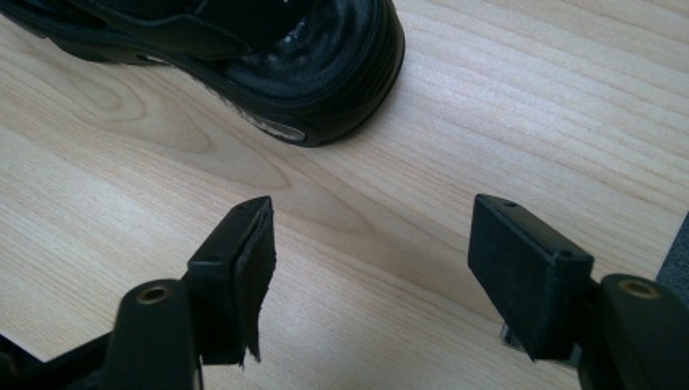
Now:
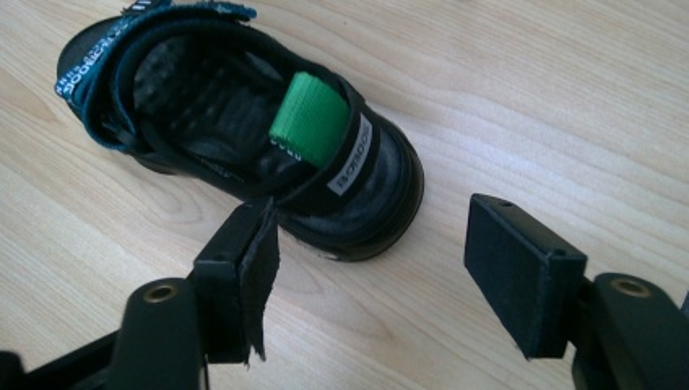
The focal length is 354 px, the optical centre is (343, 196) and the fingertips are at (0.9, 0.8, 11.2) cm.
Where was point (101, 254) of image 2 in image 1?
[30, 163]
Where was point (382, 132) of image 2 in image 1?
out of view
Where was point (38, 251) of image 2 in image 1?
out of view
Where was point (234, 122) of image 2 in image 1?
out of view
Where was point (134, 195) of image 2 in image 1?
[62, 93]
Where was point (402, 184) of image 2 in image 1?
[375, 28]
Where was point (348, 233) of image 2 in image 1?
[309, 94]
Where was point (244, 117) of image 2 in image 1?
out of view
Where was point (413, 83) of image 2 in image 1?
out of view
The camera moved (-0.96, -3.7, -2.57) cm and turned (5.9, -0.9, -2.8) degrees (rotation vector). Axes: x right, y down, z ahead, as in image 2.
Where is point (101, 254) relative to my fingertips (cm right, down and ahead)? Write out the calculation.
Same point in image 1: (30, 163)
Lens distortion: small
With the camera's turn undone = (30, 163) rotated by (-5.9, 0.9, 2.8) degrees = (43, 185)
Shift in y = 185 − 254 = -69 px
Pixels from centre = 185 − 196 = -11 px
Depth = (focal length × move down − pixels from centre × move ahead) ÷ shift = (354 × (-3.7) − (-11) × (-2.57)) ÷ (-69) = (-1309.8 − 28.27) ÷ (-69) = -1338.07 ÷ (-69) = 19.4 cm
Right of the camera = (x − centre x) × depth ÷ focal length = (101 − 343) × 19.4 ÷ 354 = -13.3 cm
Down from the camera = (y − centre y) × depth ÷ focal length = (254 − 196) × 19.4 ÷ 354 = 3.2 cm
From the fingertips = (right, down, depth) − fingertips = (-13.3, 3.2, 19.4) − (0.9, 0.8, 11.2) = (-14.2, 2.4, 8.2) cm
Between the fingers? no
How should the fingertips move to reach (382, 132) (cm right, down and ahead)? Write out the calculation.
Same point in image 1: out of view, so can't triangulate
Estimated depth ≈ 15.2 cm
Right of the camera = (x − centre x) × depth ÷ focal length = (382 − 343) × 15.2 ÷ 354 = 1.7 cm
Down from the camera = (y − centre y) × depth ÷ focal length = (132 − 196) × 15.2 ÷ 354 = -2.7 cm
From the fingertips = (right, down, depth) − fingertips = (1.7, -2.7, 15.2) − (0.9, 0.8, 11.2) = (0.8, -3.5, 4.0) cm
Between the fingers? no
